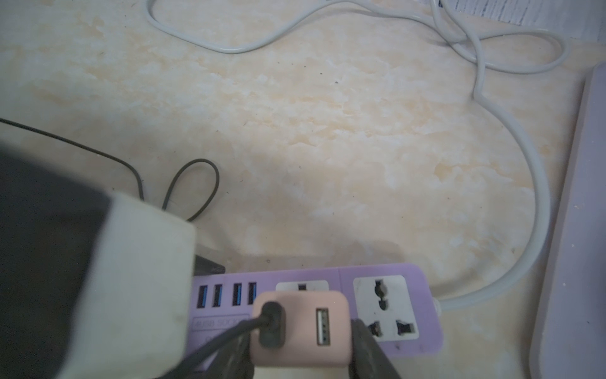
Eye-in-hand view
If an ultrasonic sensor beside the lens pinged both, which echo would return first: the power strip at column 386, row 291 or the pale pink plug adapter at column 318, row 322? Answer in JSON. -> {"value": "the pale pink plug adapter"}
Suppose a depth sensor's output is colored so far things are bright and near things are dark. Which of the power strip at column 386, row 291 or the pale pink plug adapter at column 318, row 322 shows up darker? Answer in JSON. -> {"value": "the pale pink plug adapter"}
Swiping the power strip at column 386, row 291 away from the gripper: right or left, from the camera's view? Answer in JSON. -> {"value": "right"}
